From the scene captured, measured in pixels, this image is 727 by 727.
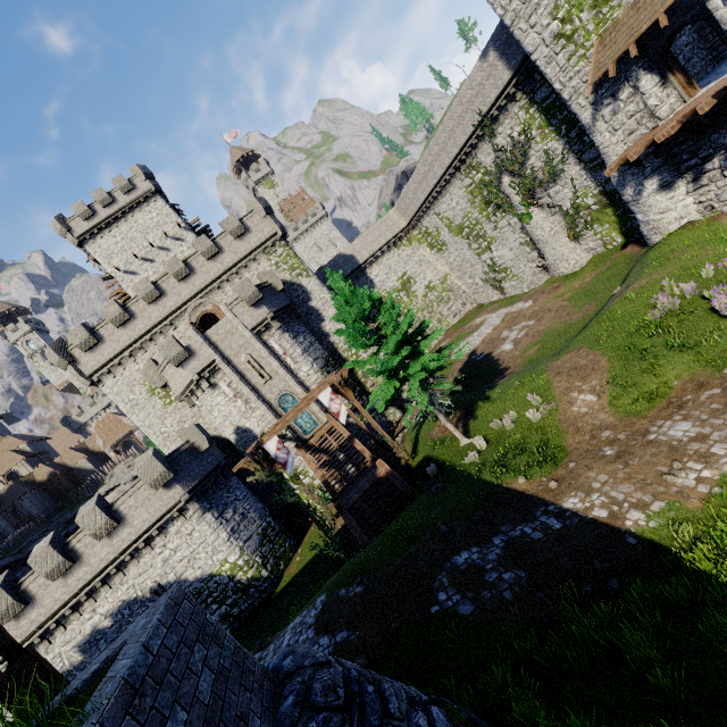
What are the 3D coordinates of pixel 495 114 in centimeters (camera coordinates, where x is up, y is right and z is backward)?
(1802, 956, -2627)

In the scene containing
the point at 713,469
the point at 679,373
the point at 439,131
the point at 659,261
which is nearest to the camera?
the point at 713,469

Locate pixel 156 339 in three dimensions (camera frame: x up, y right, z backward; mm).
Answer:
(2038, -17297, -30328)

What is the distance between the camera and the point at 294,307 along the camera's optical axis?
31531mm

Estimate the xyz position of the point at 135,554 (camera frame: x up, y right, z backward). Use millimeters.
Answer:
(-11700, -13921, -22219)

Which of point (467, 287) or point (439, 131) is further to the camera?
point (467, 287)

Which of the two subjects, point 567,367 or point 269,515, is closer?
point 567,367

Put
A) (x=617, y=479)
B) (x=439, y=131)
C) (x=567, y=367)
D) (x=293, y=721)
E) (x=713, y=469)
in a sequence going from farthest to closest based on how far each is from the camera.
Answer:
1. (x=439, y=131)
2. (x=567, y=367)
3. (x=617, y=479)
4. (x=713, y=469)
5. (x=293, y=721)

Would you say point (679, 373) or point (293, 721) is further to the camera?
point (679, 373)

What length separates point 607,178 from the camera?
945 inches

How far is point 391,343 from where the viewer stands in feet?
55.1

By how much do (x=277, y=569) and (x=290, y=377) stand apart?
13.3 meters

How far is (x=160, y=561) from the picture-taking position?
22469mm

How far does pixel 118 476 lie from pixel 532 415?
62.0 metres

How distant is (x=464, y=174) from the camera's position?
108 ft

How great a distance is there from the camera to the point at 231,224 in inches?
1240

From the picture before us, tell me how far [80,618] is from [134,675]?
86.0ft

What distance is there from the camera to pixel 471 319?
40094mm

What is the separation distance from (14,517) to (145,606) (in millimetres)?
51367

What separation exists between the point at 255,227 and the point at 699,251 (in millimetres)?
30466

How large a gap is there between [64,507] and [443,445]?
67.0m

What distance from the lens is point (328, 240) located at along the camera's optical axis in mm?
78625

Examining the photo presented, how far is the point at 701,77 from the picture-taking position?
64.9 ft
